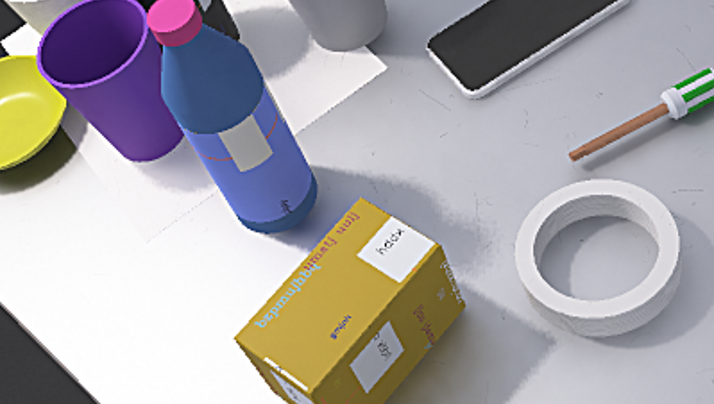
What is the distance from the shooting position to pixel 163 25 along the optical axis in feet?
2.45

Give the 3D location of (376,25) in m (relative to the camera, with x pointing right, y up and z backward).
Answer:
(0.015, 0.131, -0.957)

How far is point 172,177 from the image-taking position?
94.2cm

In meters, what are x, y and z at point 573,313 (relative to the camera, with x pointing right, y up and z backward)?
(0.128, -0.066, -0.766)

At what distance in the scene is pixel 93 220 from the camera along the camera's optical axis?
94.0 centimetres

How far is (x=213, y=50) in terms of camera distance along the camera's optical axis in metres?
0.77

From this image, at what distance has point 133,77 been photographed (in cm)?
87.8

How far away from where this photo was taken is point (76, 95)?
2.881ft

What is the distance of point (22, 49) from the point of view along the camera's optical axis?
1065 millimetres

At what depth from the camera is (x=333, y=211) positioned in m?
0.89

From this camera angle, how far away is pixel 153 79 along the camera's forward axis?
0.90 metres

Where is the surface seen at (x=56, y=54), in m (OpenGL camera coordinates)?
(-0.214, 0.105, -0.915)
